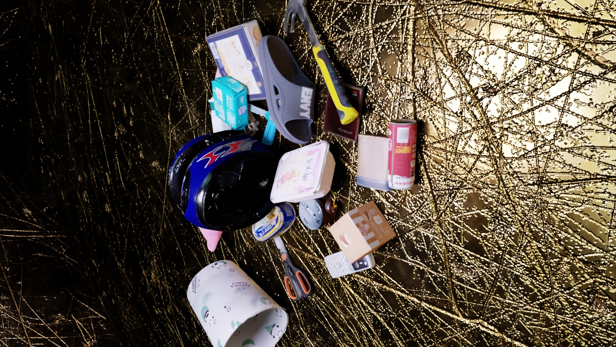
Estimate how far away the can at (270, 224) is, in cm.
121.0
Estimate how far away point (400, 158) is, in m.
0.84
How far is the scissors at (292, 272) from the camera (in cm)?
123.2
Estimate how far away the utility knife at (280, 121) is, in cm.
111.5
